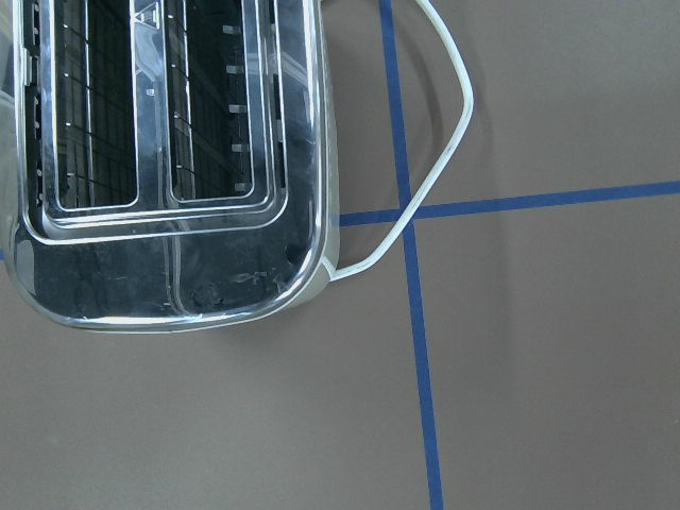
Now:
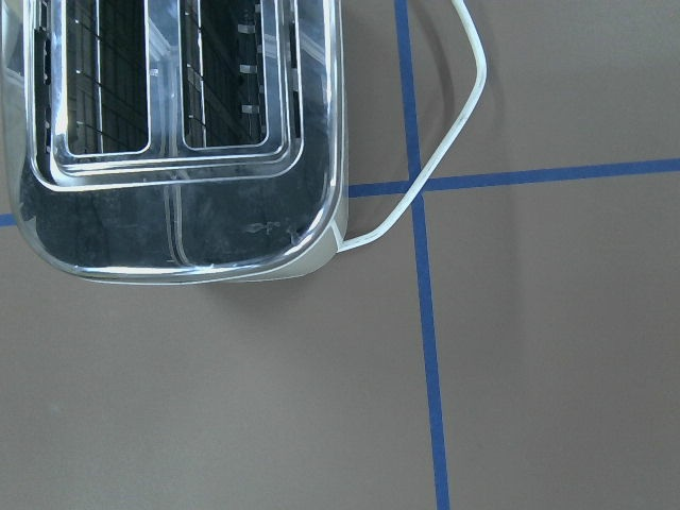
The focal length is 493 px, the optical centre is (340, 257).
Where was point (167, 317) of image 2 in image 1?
[163, 348]
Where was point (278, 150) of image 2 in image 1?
[264, 200]
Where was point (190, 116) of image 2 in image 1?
[178, 166]
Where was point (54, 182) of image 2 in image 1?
[46, 235]
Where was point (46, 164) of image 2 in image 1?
[38, 217]
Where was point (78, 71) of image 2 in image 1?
[68, 123]
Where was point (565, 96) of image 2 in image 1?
[552, 122]
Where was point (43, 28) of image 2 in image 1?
[33, 84]
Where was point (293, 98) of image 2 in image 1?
[278, 148]
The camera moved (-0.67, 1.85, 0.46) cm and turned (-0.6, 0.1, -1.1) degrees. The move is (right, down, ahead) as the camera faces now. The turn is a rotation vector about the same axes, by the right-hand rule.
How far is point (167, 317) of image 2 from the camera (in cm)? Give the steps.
In image 1: (163, 348)
Lens distortion: small
With the camera's turn undone = (163, 348) rotated by (0.6, -0.1, 1.1) degrees = (161, 339)
Disparity in y = 339 - 317 = 22 px
Pixels from centre = 339 - 257 = 82 px
Depth = (focal length × move down - pixels from centre × move ahead) / disparity = (493 × 1.85 - 82 × 0.46) / 22 = (912.05 - 37.72) / 22 = 874.33 / 22 = 39.7 cm
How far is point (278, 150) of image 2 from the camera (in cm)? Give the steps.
In image 1: (264, 200)
Lens distortion: small
With the camera's turn undone = (264, 200) rotated by (0.6, -0.1, 1.1) degrees = (264, 193)
Disparity in y = 193 - 150 = 43 px
Pixels from centre = 193 - 257 = -64 px
Depth = (focal length × move down - pixels from centre × move ahead) / disparity = (493 × 1.85 - (-64) × 0.46) / 43 = (912.05 - (-29.44)) / 43 = 941.49 / 43 = 21.9 cm
